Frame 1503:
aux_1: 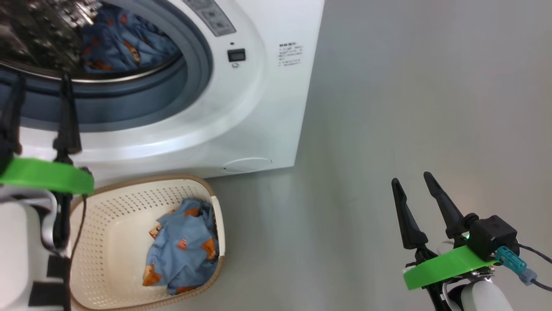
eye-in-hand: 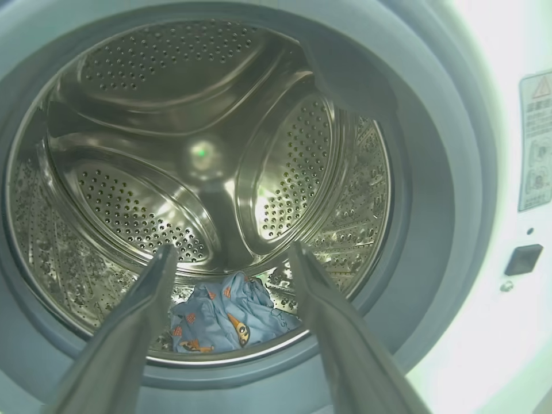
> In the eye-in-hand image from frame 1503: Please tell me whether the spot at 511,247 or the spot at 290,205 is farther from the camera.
The spot at 290,205 is the farther one.
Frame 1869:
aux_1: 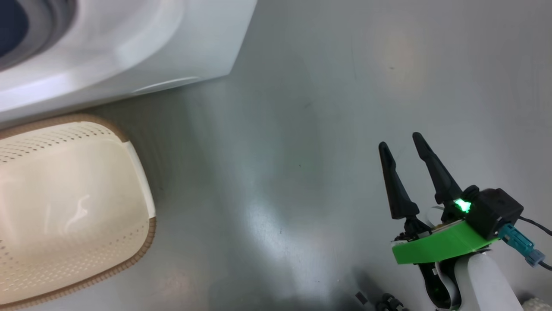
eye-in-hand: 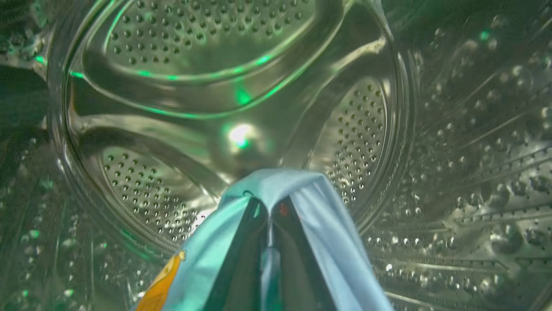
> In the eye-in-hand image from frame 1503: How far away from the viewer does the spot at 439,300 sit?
Around 0.201 m.
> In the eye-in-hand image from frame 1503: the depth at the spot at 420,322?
The spot at 420,322 sits about 0.209 m away.
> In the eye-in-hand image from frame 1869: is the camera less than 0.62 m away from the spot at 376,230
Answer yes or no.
yes
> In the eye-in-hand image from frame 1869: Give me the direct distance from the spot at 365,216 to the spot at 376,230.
That's roughly 0.025 m.
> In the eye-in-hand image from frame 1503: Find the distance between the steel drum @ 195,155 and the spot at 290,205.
Somewhere around 0.210 m.
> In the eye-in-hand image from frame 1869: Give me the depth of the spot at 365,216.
Depth: 0.333 m.
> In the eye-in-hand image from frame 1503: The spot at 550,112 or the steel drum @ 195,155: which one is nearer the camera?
The spot at 550,112 is closer to the camera.
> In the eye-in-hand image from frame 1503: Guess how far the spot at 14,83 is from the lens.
0.101 m from the camera.
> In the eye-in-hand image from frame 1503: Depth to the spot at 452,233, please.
Approximately 0.179 m.
